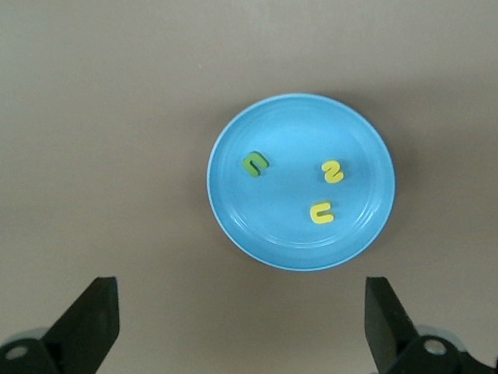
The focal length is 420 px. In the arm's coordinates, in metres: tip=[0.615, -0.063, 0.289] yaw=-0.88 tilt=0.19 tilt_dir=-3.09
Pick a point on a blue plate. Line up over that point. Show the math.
Blue plate: pixel (299, 132)
Going straight down, the gripper lands at: (291, 119)
Error right in the image: about 0.008 m
Error up in the image: about -0.014 m
Image right, in the arm's axes = (cos(yaw), sin(yaw)) = (cos(-0.88), sin(-0.88)) = (0.637, -0.771)
Image up, in the arm's axes = (-sin(yaw), cos(yaw)) = (0.771, 0.637)
Move = error right * image right + error up * image up = 0.008 * (0.637, -0.771) + (-0.014) * (0.771, 0.637) = (-0.006, -0.015) m
Target = tip + move = (0.615, -0.063) + (-0.006, -0.015) = (0.609, -0.078) m
Distance to move = sqrt((-0.006)^2 + (-0.015)^2) = 0.016 m
Lined up already (within 0.02 m)? 0.016 < 0.02, so yes
